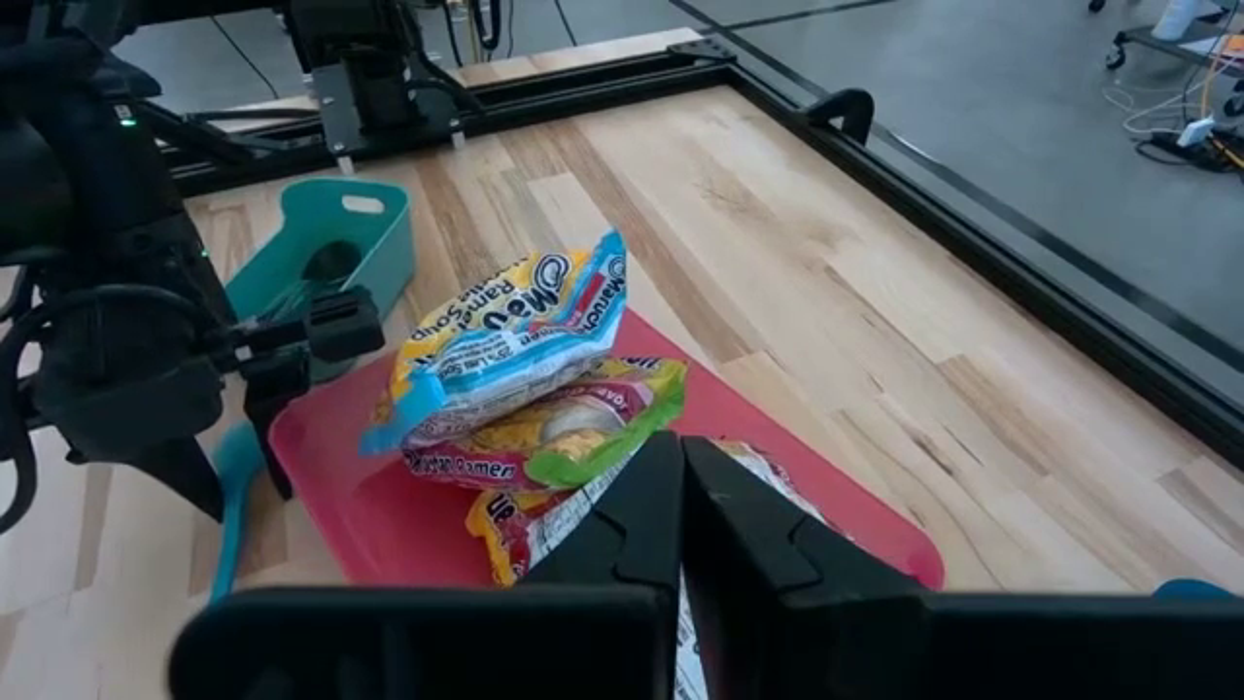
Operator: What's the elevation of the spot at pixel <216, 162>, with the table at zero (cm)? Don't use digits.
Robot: Two centimetres.
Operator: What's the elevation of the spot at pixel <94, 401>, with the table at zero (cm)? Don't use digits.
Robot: Twelve centimetres.
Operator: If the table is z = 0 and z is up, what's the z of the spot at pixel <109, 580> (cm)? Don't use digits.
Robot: Zero centimetres.
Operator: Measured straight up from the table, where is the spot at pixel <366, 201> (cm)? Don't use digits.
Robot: Four centimetres.
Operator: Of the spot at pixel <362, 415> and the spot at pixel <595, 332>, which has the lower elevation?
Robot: The spot at pixel <362, 415>.
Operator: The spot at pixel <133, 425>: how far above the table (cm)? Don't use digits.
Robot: Eleven centimetres.
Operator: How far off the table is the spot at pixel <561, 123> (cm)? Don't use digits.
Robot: Zero centimetres.
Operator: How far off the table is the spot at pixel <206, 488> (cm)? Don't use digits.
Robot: Three centimetres.
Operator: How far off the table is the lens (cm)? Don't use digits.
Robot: Thirty centimetres.
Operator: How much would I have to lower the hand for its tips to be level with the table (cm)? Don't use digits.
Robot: Twenty-one centimetres.
